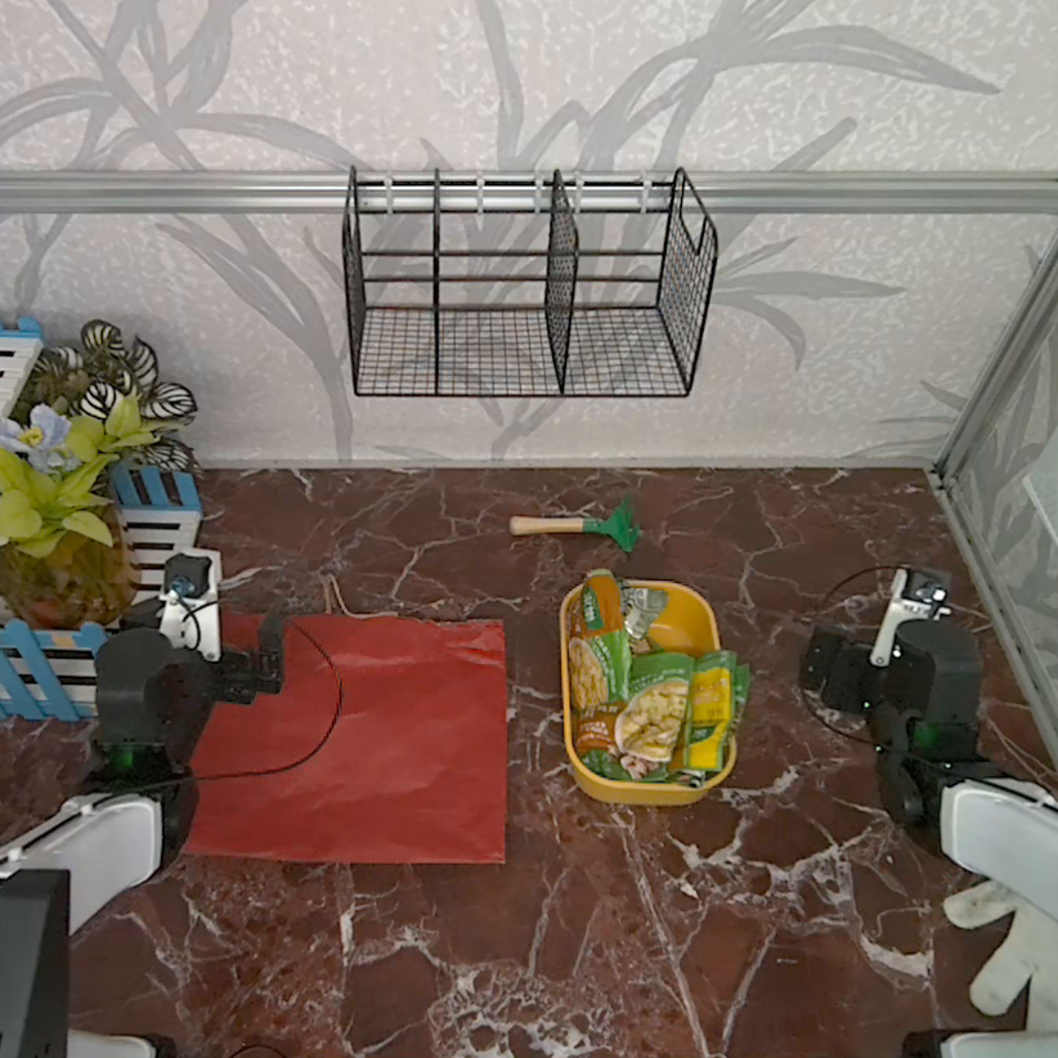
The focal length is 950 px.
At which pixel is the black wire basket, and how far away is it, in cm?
(457, 283), 106.3 cm
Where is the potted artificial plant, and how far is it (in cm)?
(59, 524), 85.0 cm
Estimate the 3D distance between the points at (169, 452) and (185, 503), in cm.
26.4
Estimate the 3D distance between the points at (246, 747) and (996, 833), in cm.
65.4
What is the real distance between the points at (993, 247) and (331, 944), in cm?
99.9
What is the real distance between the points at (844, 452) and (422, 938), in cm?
84.6
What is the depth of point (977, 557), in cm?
119.2
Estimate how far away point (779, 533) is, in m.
1.168
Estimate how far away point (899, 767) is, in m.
0.708
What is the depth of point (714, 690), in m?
0.942
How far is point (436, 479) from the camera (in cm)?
123.3
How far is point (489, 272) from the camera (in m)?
1.069
